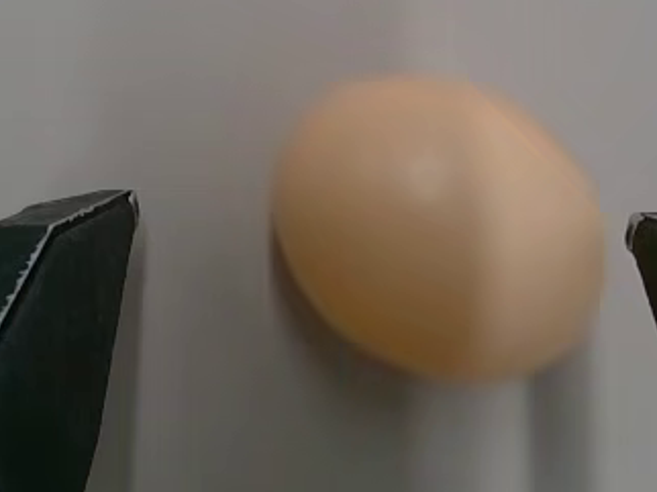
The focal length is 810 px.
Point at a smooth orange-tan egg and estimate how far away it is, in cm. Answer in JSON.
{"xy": [441, 225], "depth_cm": 10.0}
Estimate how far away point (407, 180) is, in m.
0.102
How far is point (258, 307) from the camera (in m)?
0.117
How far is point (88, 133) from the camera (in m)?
0.113
